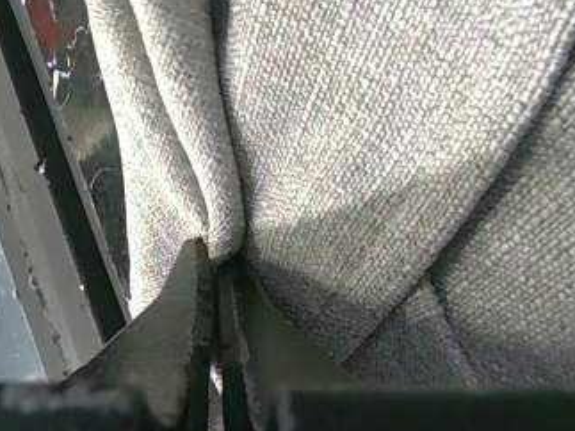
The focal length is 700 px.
### Pixel (x=52, y=50) is it farther from camera than pixel (x=323, y=369)? Write 1 for yes and 0 for no.
1

### Which of these is closer to the viewer: pixel (x=355, y=25) or pixel (x=120, y=52)?
The nearer one is pixel (x=355, y=25).

### Under 4.7 cm from the camera, pixel (x=481, y=50)? Write 1 for yes and 0 for no.
0

### Is it the case that pixel (x=155, y=27) lies farther from the camera than pixel (x=31, y=97)? Write 1 for yes and 0 for no.
0

